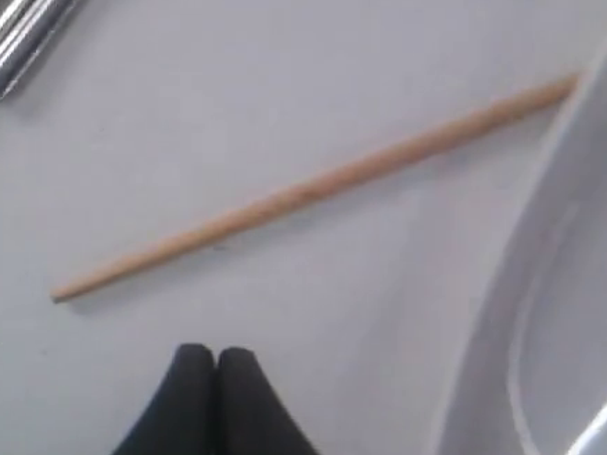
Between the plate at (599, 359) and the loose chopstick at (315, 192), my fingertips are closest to the loose chopstick.
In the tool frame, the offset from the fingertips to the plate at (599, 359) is 0.136 m to the right, 0.052 m down and 0.113 m forward.
